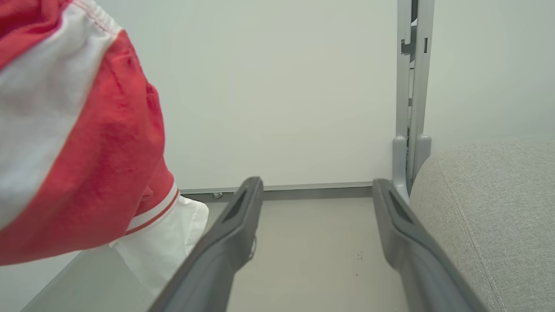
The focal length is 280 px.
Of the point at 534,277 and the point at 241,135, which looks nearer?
the point at 534,277

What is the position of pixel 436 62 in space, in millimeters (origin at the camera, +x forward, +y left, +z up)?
(676, -407, 241)

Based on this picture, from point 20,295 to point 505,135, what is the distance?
1343 millimetres

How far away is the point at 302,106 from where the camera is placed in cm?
82.0

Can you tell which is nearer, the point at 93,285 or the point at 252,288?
the point at 252,288

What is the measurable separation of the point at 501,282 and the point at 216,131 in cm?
82.2

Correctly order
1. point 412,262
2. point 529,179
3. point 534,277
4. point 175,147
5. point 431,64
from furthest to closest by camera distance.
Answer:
point 175,147
point 431,64
point 529,179
point 534,277
point 412,262

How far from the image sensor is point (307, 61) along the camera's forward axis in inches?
29.74

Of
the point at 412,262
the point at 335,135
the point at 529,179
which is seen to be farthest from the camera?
the point at 335,135

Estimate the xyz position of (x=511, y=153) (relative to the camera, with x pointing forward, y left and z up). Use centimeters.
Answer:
(41.3, -38.5, 0.4)

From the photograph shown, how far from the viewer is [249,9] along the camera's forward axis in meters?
0.725

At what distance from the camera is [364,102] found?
0.771 metres

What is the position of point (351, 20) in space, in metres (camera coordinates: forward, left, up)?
(0.683, -0.184, 0.339)

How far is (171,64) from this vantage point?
847 mm

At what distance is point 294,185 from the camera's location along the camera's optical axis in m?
0.966

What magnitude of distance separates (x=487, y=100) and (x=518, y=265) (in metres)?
0.581

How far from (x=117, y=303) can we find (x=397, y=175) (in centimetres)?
88.7

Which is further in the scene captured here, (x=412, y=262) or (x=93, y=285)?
(x=93, y=285)

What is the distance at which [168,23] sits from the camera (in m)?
0.790

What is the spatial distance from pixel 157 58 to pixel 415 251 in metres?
0.921

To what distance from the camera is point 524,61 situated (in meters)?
0.622

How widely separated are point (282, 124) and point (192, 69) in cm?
30.6

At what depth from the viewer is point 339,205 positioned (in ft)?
3.071
